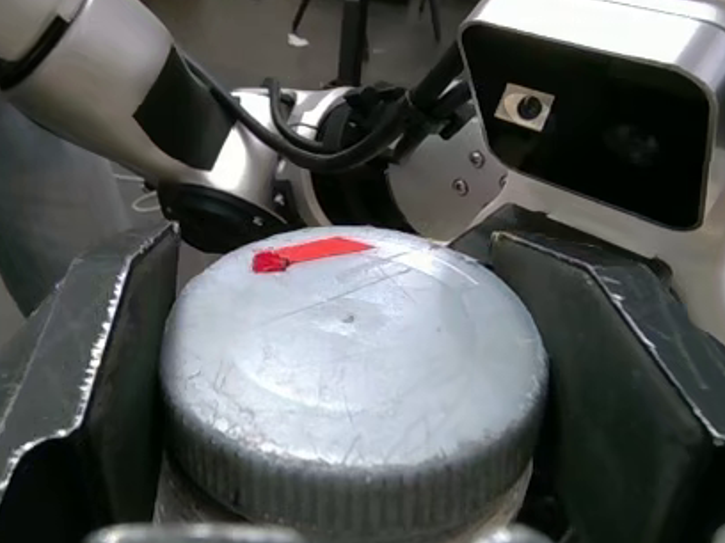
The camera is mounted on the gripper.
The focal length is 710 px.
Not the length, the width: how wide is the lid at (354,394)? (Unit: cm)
4.3
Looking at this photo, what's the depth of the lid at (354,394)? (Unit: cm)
7.4
